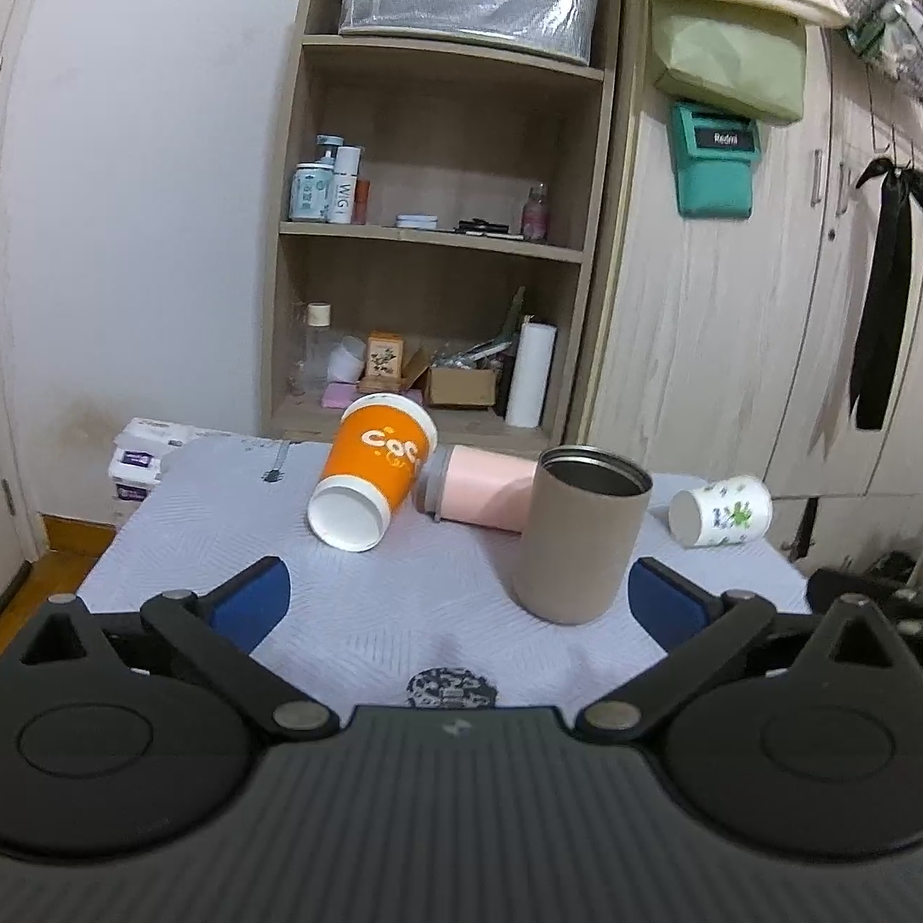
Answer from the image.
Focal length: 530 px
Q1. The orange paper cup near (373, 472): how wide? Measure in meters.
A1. Around 0.073 meters.

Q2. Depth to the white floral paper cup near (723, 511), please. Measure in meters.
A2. Around 0.442 meters.

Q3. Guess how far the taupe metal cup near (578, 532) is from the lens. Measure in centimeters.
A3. Around 31.6 centimeters.

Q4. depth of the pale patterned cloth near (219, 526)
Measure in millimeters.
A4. Around 399 millimeters.

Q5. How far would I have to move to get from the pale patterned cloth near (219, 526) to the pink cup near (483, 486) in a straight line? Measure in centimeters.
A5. Around 22.0 centimeters.

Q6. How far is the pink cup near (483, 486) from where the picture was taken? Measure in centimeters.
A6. Around 43.6 centimeters.

